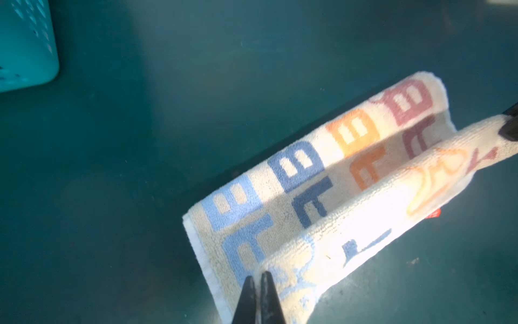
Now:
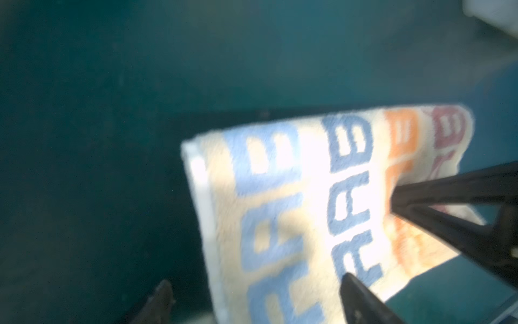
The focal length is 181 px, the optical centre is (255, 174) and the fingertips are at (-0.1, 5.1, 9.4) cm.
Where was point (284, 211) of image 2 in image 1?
[258, 231]
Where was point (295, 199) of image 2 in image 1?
[263, 220]
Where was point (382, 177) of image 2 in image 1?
[349, 174]
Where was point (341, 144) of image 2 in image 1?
[287, 169]
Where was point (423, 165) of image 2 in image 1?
[393, 145]
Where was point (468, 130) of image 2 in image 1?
[436, 90]
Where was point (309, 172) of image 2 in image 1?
[266, 199]
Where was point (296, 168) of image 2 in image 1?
[253, 200]
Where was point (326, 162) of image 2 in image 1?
[277, 187]
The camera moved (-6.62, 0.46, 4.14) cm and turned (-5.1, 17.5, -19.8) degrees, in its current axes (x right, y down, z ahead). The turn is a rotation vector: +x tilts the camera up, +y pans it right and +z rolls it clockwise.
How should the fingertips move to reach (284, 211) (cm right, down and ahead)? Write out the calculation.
In image 1: (258, 231)
Lens distortion: small
Corrected for the turn = (258, 231) rotated by (5.1, -17.5, 19.8) degrees = (185, 205)
Parallax in x = 185 - 284 = -99 px
Pixels from centre = 185 - 255 = -70 px
Depth = (focal length * move right - pixels from centre * move ahead) / parallax = (181 * (-6.62) - (-70) * 4.14) / (-99) = (-1198.22 - (-289.8)) / (-99) = -908.42 / (-99) = 9.2 cm
Right of the camera ≈ 1.5 cm
Down from the camera ≈ 1.7 cm
From the fingertips = (right, down, depth) - fingertips = (1.5, 1.7, 9.2) - (-0.1, 5.1, 9.4) = (1.6, -3.4, -0.2) cm
Would closing now pinch that exact spot? no
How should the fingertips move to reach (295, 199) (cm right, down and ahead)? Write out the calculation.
In image 1: (263, 220)
Lens distortion: small
Corrected for the turn = (263, 220) rotated by (5.1, -17.5, 19.8) degrees = (194, 195)
Parallax in x = 194 - 295 = -101 px
Pixels from centre = 194 - 255 = -61 px
Depth = (focal length * move right - pixels from centre * move ahead) / parallax = (181 * (-6.62) - (-61) * 4.14) / (-101) = (-1198.22 - (-252.54)) / (-101) = -945.68 / (-101) = 9.4 cm
Right of the camera = (x - centre x) * depth / focal length = (295 - 255) * 9.4 / 181 = 2.1 cm
Down from the camera = (y - centre y) * depth / focal length = (199 - 174) * 9.4 / 181 = 1.3 cm
From the fingertips = (right, down, depth) - fingertips = (2.1, 1.3, 9.4) - (-0.1, 5.1, 9.4) = (2.2, -3.8, 0.0) cm
Would closing now pinch that exact spot? no
